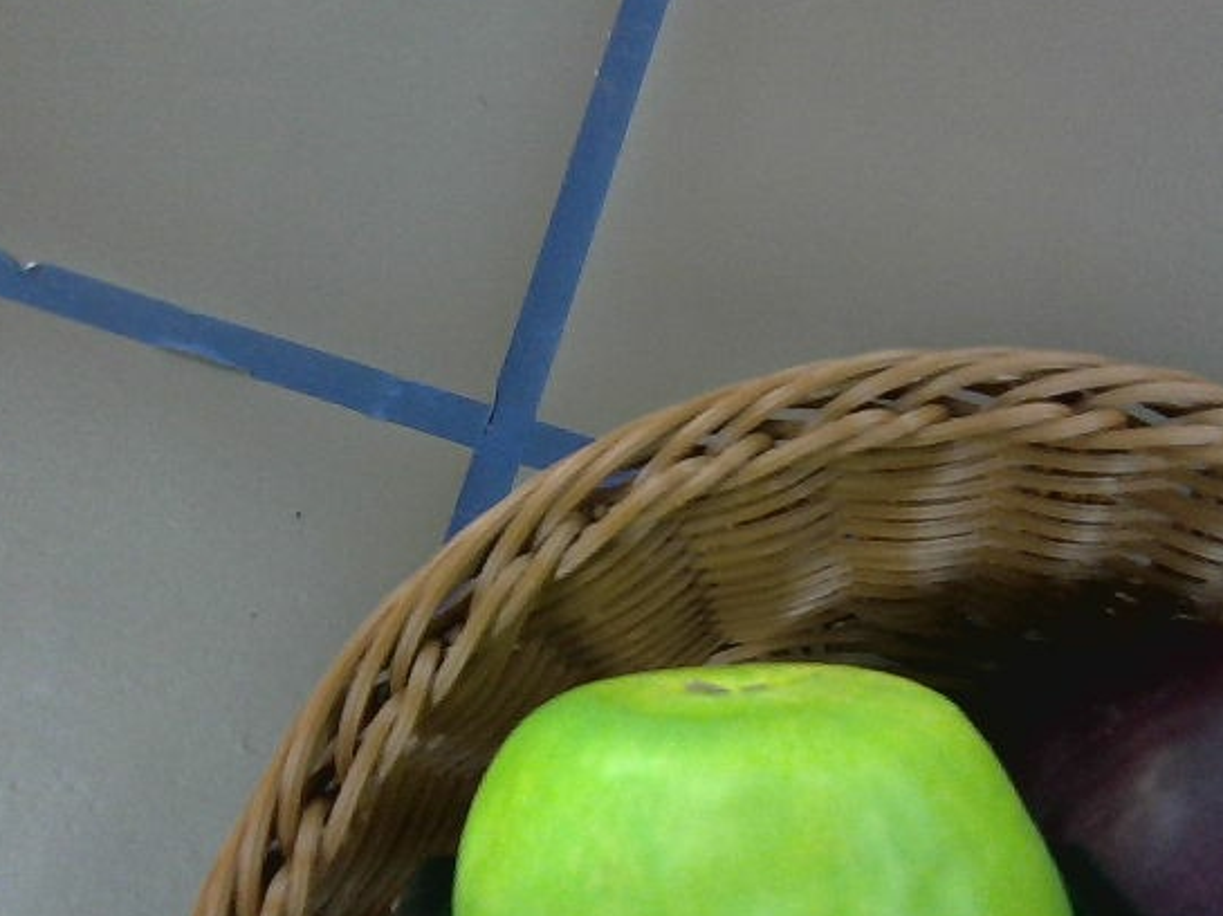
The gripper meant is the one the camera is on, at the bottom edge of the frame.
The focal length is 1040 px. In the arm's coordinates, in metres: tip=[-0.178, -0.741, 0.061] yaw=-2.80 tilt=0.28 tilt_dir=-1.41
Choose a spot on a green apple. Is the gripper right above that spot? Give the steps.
Green apple: at (768, 872)
Where the gripper would land: (747, 887)
Offset right in the picture ≈ 0.000 m
Offset up in the picture ≈ 0.006 m
Picture right, in the arm's axes = (cos(yaw), sin(yaw)) = (cos(-2.80), sin(-2.80)) = (-0.942, -0.335)
Picture up, in the arm's axes = (-sin(yaw), cos(yaw)) = (0.335, -0.942)
Move = offset right × picture right + offset up × picture up = 0.000 × (-0.942, -0.335) + 0.006 × (0.335, -0.942) = (0.002, -0.006) m
New position = tip + move = (-0.178, -0.741) + (0.002, -0.006) = (-0.176, -0.747) m
Distance to move = √(0.002² + (-0.006)²) = 0.006 m
Lined up (within 0.02 m)? 0.006 < 0.02, so yes
